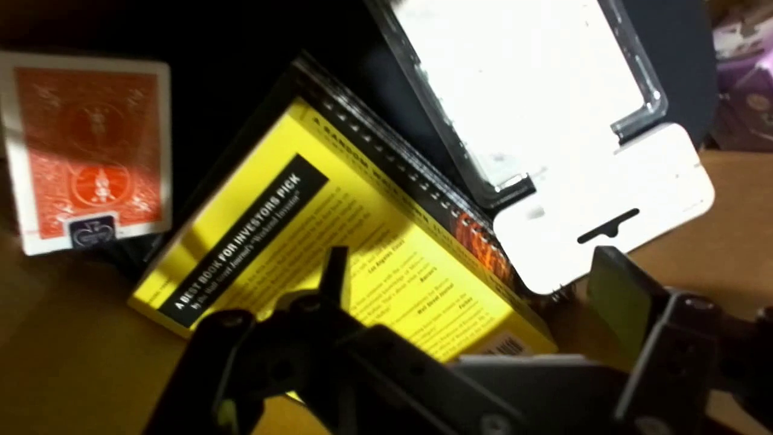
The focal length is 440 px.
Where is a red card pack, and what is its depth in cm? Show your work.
Position in the image: (96, 145)
Opposite edges: (84, 56), (87, 247)
Apparent size = √((87 − 84)² + (247 − 56)²) = 191 px
Physical size ≈ 9.1 cm
Distance from the camera = focal length × physical size / apparent size = 440 × 9.1 / 191 = 21.0 cm
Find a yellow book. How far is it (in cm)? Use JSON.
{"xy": [362, 242], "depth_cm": 22.4}
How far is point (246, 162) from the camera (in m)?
0.202
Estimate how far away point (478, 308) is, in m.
0.244
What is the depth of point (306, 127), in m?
0.198
